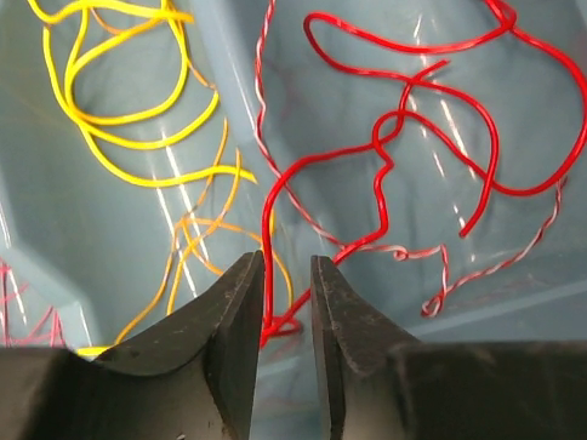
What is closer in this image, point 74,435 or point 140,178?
point 74,435

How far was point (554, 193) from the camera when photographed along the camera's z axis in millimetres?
182

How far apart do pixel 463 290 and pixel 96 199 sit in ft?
0.58

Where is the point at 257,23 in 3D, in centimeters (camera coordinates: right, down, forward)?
(-1.3, -7.1, 17.0)

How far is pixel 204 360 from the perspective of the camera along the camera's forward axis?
8.3cm

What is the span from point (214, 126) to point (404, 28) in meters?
0.10

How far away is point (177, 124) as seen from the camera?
0.813ft

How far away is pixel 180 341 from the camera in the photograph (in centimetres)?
8.2

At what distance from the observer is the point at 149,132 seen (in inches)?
9.86

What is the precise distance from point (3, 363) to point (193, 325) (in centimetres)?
5.4

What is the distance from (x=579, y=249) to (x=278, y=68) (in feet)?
0.43

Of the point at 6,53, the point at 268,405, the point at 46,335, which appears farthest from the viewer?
the point at 46,335

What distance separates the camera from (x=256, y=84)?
0.16 meters

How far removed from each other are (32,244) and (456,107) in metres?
0.19

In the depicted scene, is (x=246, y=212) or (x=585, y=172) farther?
(x=246, y=212)

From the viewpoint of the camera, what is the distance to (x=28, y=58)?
230mm

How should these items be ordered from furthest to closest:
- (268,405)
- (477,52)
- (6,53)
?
(6,53)
(477,52)
(268,405)

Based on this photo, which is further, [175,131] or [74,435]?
[175,131]

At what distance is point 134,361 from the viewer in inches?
2.75

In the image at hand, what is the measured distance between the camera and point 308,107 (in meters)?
0.19

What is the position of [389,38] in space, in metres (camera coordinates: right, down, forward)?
(0.043, -0.081, 0.208)

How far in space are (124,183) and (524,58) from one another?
0.642 ft

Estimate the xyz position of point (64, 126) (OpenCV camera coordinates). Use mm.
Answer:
(-114, -47, 236)
